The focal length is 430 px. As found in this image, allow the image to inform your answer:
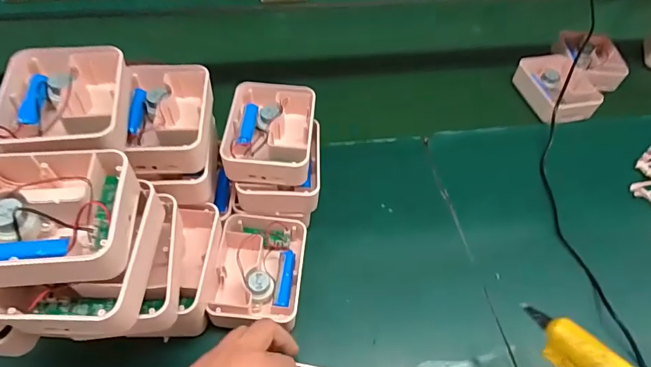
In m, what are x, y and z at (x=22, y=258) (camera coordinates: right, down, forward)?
(-0.212, 0.053, 0.300)

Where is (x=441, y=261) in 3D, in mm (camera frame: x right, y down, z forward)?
(158, 107, 585)

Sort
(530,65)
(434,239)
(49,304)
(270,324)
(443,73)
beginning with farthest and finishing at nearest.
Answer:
1. (443,73)
2. (530,65)
3. (434,239)
4. (270,324)
5. (49,304)

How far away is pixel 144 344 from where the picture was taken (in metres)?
0.623

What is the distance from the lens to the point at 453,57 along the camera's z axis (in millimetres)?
893

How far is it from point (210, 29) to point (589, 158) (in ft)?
2.508

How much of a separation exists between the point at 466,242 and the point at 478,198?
65 mm

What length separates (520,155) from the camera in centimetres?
59.8

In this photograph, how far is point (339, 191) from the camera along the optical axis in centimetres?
65.4

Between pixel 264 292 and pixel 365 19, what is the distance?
66.8 cm

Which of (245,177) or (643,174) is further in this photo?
(643,174)

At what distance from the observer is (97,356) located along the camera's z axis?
0.571 m

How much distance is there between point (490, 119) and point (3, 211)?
0.756m

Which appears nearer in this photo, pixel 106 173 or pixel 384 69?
pixel 106 173

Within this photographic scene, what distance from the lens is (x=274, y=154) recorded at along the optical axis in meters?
0.495

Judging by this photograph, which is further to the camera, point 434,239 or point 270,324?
point 434,239

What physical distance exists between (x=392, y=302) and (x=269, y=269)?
0.197 m

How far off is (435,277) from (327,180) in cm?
21.1

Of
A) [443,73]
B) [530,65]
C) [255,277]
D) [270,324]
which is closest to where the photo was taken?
[270,324]

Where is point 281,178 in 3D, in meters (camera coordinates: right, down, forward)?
(-0.051, -0.006, 0.487)

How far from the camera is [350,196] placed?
2.133 feet

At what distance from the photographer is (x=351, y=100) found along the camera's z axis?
903mm

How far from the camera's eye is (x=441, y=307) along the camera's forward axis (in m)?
0.566
